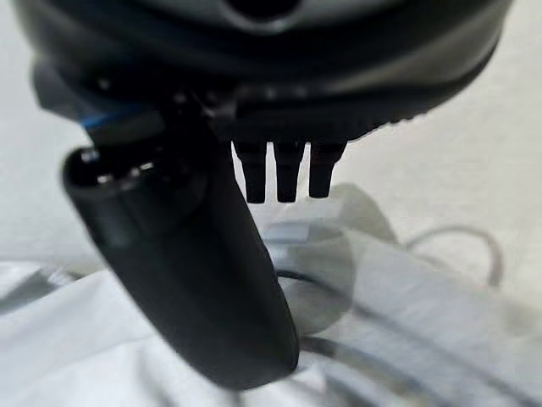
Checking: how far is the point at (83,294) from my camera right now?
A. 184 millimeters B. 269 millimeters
A
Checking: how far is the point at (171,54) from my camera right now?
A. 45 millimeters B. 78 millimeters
A
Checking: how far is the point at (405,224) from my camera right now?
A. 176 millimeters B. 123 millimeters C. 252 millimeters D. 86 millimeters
A
